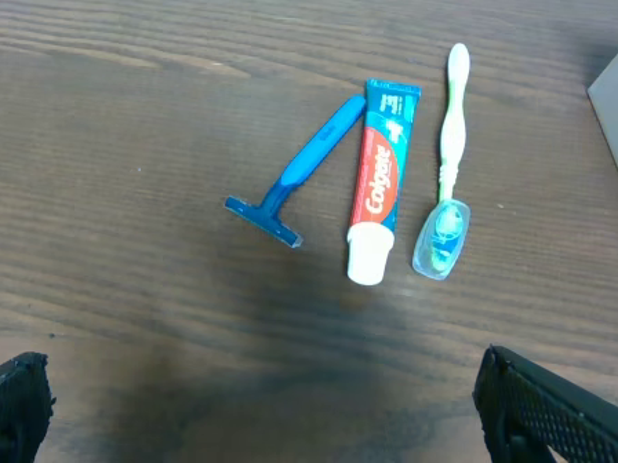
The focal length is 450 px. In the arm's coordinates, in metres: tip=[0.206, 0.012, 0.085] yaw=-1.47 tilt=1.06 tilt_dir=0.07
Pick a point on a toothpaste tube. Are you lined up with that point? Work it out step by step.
Toothpaste tube: at (393, 98)
Going straight down, the gripper lands at: (238, 440)
Gap right in the image ≈ 0.089 m
Gap up in the image ≈ 0.186 m
Image right, in the arm's axes = (cos(yaw), sin(yaw)) = (cos(-1.47), sin(-1.47)) = (0.101, -0.995)
Image up, in the arm's axes = (-sin(yaw), cos(yaw)) = (0.995, 0.101)
Move = gap right * image right + gap up * image up = 0.089 * (0.101, -0.995) + 0.186 * (0.995, 0.101) = (0.194, -0.070) m
New position = tip + move = (0.206, 0.012) + (0.194, -0.070) = (0.400, -0.058) m
Distance to move = sqrt(0.194^2 + (-0.070)^2) = 0.206 m
Lined up (within 0.02 m)? 0.206 >= 0.02, so no
